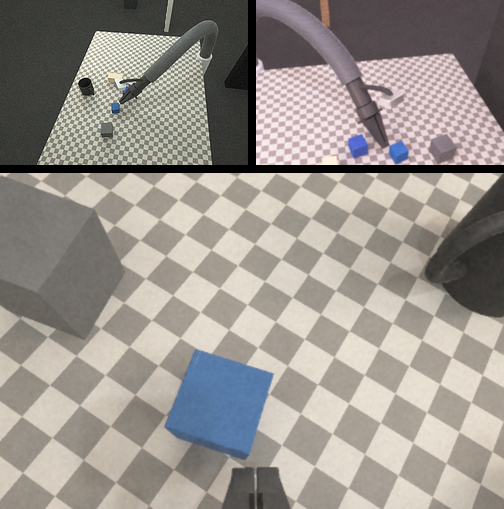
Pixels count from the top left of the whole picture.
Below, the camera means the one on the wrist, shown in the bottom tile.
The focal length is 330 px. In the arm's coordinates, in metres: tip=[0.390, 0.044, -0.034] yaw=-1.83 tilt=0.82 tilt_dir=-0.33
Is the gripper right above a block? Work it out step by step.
Block: pixel (219, 404)
Spot straight below the gripper: (251, 479)
Offset right in the picture ≈ -0.017 m
Offset up in the picture ≈ 0.033 m
Picture right, in the arm's axes = (cos(yaw), sin(yaw)) = (cos(-1.83), sin(-1.83)) = (-0.256, -0.967)
Picture up, in the arm's axes = (-sin(yaw), cos(yaw)) = (0.967, -0.256)
Move = offset right * picture right + offset up * picture up = -0.017 * (-0.256, -0.967) + 0.033 * (0.967, -0.256) = (0.036, 0.008) m
New position = tip + move = (0.390, 0.044) + (0.036, 0.008) = (0.426, 0.052) m
Distance to move = sqrt(0.036^2 + 0.008^2) = 0.037 m
Lined up (within 0.02 m)? 0.037 >= 0.02, so no
